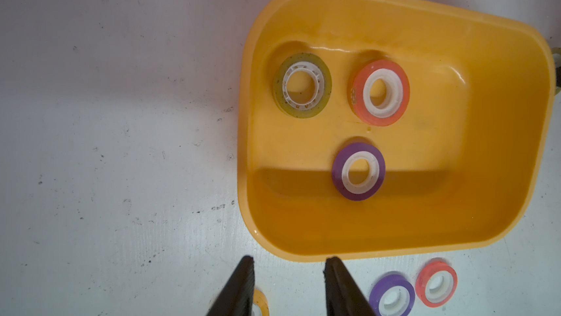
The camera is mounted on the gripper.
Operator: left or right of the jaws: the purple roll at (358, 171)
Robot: Going by the photo, right.
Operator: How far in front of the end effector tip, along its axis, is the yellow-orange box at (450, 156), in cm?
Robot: Around 14.6 centimeters to go.
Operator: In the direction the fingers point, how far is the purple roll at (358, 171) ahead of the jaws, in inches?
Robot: About 4.7 inches, forward only.
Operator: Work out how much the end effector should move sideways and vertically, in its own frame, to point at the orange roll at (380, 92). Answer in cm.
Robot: The in-plane displacement from the gripper axis to the orange roll at (380, 92) amounts to 8.7 centimeters right and 3.7 centimeters up.
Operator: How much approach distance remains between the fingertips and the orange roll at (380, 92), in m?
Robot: The orange roll at (380, 92) is 0.144 meters ahead.
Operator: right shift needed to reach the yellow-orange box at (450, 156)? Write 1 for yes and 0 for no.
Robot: 1
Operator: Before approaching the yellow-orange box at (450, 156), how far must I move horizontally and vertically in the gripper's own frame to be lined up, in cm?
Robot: It's 17.7 centimeters right and 2.9 centimeters down in the gripper's frame.
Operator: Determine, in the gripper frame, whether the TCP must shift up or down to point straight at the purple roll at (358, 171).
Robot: For pointing at the purple roll at (358, 171), the required vertical shift in the end effector's frame is down.
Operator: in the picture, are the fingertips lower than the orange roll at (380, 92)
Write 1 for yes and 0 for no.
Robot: 1.
